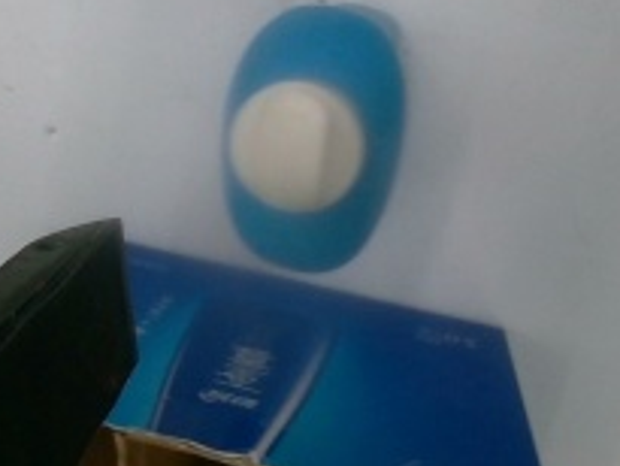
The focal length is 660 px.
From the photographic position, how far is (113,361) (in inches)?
3.66

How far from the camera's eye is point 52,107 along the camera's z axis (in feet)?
1.23

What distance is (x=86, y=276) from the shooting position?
0.279 ft

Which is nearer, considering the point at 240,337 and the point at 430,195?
the point at 240,337

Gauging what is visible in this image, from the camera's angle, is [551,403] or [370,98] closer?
[370,98]

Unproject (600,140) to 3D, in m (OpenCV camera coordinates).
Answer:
(0.153, -0.048, 0.334)

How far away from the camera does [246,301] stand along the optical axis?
0.34 metres

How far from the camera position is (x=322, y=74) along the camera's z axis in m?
0.17

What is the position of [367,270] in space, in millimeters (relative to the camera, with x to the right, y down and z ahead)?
(33, 21, 372)

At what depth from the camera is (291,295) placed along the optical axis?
1.193 ft

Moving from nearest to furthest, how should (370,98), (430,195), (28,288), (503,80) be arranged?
1. (28,288)
2. (370,98)
3. (503,80)
4. (430,195)

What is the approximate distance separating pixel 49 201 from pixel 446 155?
0.753 ft

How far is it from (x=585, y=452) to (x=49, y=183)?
35.4 centimetres

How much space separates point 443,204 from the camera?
355mm

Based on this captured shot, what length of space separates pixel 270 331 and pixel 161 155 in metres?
0.12

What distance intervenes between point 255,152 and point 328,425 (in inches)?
5.27

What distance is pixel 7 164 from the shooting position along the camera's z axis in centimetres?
38.9

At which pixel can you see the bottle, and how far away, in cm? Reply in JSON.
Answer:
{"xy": [313, 152], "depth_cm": 15.8}
